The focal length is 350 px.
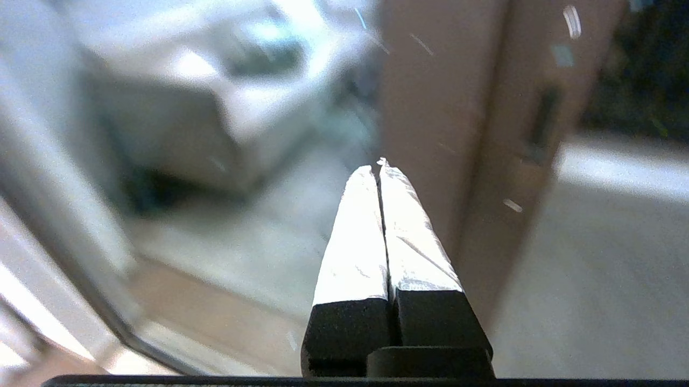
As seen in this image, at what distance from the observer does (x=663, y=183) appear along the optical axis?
1743mm

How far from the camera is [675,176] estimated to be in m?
1.729

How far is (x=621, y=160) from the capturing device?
5.961ft

